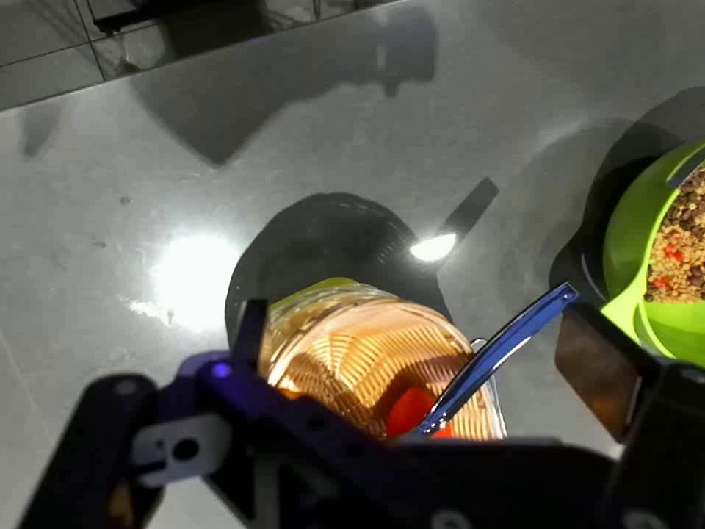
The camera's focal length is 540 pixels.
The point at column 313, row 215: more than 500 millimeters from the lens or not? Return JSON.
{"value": false}
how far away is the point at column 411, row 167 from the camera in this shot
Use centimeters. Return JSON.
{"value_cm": 42.4}
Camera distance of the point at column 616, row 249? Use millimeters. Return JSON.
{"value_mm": 424}
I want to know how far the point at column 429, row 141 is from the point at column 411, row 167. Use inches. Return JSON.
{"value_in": 1.0}
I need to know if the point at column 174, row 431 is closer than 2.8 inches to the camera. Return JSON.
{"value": false}
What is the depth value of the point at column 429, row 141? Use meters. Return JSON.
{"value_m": 0.424}
